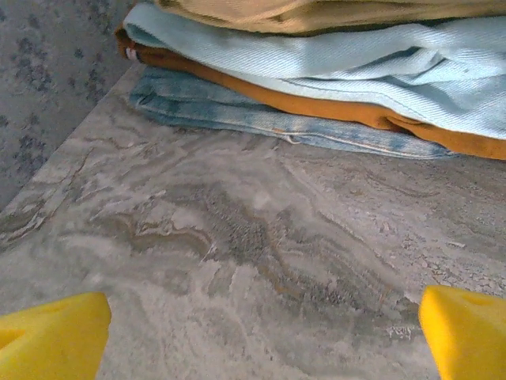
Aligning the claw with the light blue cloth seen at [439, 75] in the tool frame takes 0.110 metres to the right and 0.054 metres up.
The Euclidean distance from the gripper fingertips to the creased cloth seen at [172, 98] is 0.204 metres.
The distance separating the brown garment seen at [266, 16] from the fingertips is 0.150 metres.
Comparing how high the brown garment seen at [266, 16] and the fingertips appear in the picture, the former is higher.
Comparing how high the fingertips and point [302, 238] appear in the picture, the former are lower.
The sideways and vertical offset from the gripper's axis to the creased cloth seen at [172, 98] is 0.072 metres to the left and 0.031 metres up.
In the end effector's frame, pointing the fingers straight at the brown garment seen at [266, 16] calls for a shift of 0.002 metres to the right and 0.085 metres up.
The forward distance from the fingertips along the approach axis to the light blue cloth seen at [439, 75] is 0.134 metres.
